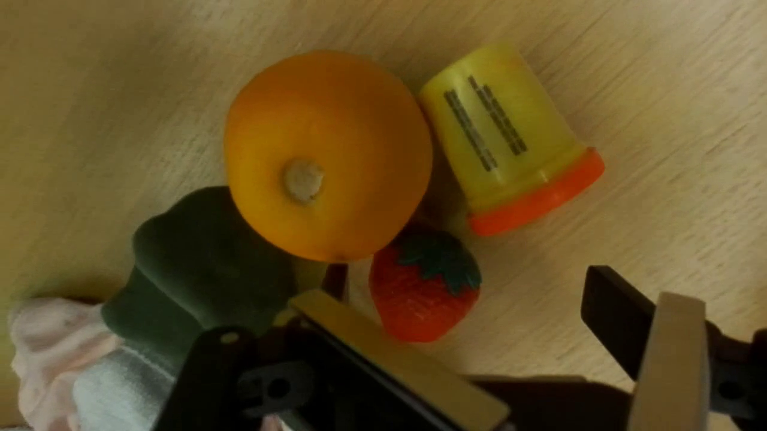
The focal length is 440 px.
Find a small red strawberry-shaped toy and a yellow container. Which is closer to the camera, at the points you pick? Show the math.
Small red strawberry-shaped toy: at (424, 270), depth ≈ 16.5 cm
Yellow container: at (523, 165), depth ≈ 13.5 cm
Depths: 13.5 < 16.5
Closer to the camera: yellow container
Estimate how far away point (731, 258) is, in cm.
18.5
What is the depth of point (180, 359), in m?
0.189
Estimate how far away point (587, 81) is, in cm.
17.0
